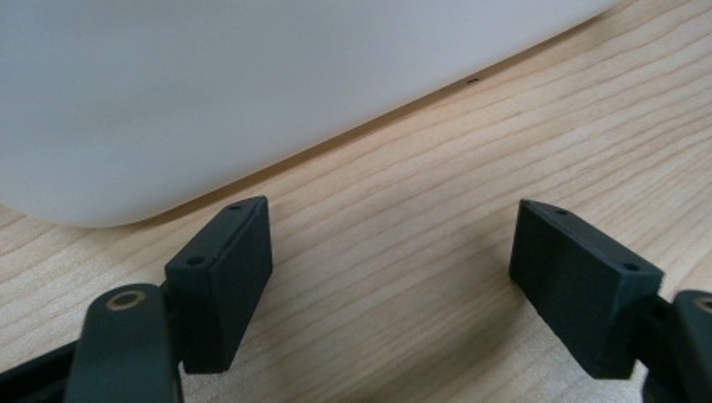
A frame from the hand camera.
Q: Which one's further back, the surface at (608,78) or the surface at (61,202)?
A: the surface at (608,78)
Q: Pick the farther one: the surface at (588,123) or the surface at (227,84).
A: the surface at (588,123)
Q: If I'm looking through this camera, how far away is the surface at (546,121)?
A: about 0.131 metres
Q: How far off is the surface at (608,78) from the surface at (450,350)?
A: about 0.125 metres
Q: Is the gap between the camera and the surface at (405,160) smaller than 0.05 metres? Answer yes or no.
A: no
Q: Quick one: depth of the surface at (450,350)?
A: about 0.094 metres
Q: The surface at (546,121) from the surface at (588,123), distance?
A: about 0.015 metres
Q: distance from the surface at (405,160) to the surface at (61,202)?
A: about 0.098 metres
